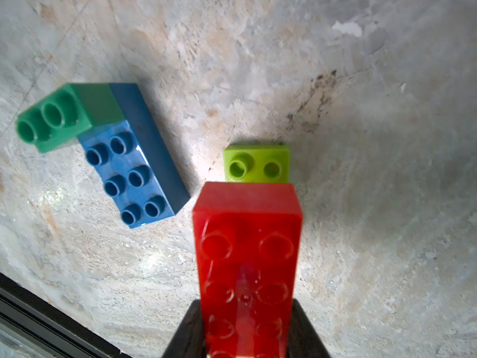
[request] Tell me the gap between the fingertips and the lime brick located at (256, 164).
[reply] Approximately 6.2 cm
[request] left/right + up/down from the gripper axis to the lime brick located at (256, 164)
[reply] Right 0.7 cm, up 5.1 cm
